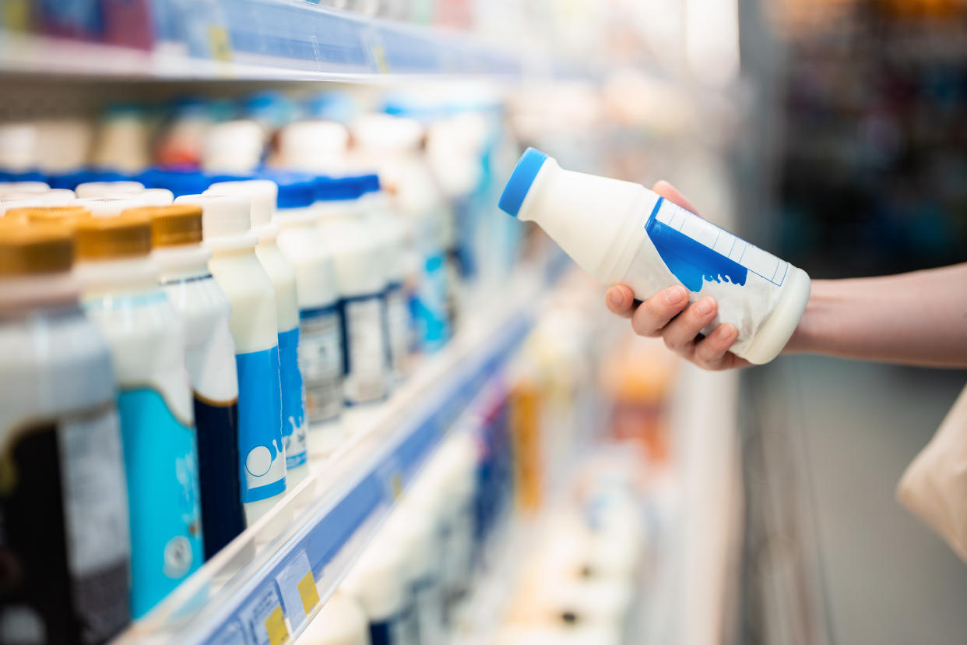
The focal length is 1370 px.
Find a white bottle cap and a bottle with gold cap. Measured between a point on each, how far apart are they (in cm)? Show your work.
White bottle cap: at (223, 219), depth ≈ 72.7 cm
Bottle with gold cap: at (145, 400), depth ≈ 63.7 cm
Offset in the image plane ≈ 9.3 cm
Depth offset = 72.7 − 63.7 = 9.0 cm
Straight-line distance = √(offset in the image plane² + depth offset²) = √(9.3² + 9.0²) = 12.9 cm
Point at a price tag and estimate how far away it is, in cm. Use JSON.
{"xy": [298, 590], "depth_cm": 75.8}
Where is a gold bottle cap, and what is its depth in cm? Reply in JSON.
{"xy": [172, 223], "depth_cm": 66.8}
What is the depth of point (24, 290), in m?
0.572
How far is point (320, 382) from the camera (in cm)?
88.1
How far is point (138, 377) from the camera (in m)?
0.632
